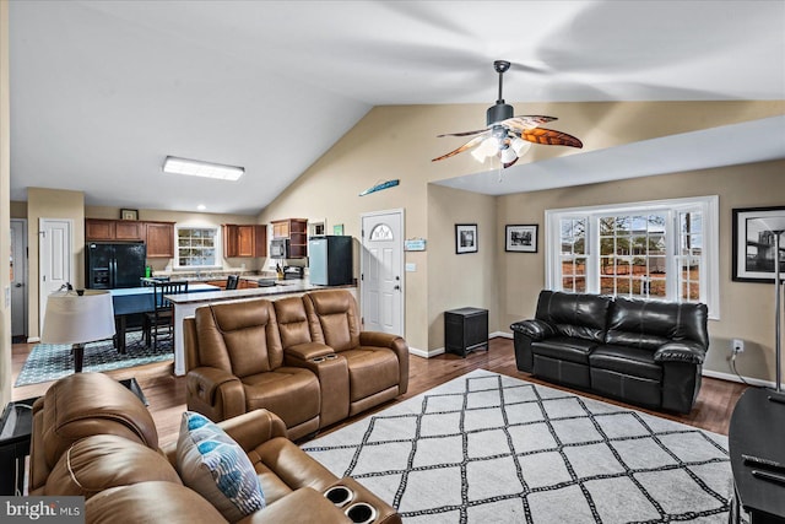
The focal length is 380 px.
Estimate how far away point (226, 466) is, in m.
1.223
